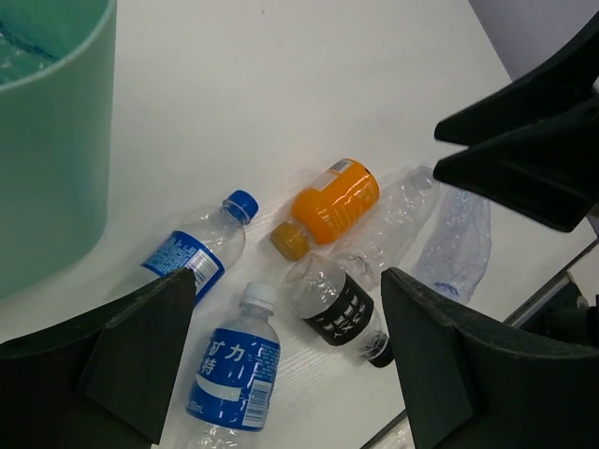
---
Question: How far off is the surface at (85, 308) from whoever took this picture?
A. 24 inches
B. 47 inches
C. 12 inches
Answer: C.

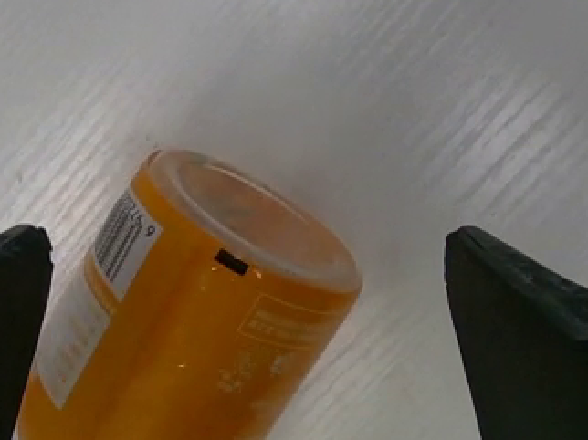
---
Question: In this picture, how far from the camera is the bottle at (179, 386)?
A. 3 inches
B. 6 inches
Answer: B.

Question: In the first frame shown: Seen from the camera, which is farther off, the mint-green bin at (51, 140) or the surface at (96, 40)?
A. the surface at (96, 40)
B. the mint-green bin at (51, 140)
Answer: B.

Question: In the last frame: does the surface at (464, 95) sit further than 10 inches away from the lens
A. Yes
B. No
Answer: B.

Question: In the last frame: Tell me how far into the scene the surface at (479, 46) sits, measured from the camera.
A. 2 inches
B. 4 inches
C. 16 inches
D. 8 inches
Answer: D.

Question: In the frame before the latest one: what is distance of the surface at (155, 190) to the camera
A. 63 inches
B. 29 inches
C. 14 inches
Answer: C.

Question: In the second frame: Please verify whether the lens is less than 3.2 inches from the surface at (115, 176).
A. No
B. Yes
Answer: A.

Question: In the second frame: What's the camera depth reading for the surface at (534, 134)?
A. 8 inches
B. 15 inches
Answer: A.

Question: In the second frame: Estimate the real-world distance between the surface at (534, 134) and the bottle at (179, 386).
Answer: 5 inches

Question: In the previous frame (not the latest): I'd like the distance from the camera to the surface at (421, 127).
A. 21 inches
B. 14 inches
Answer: A.

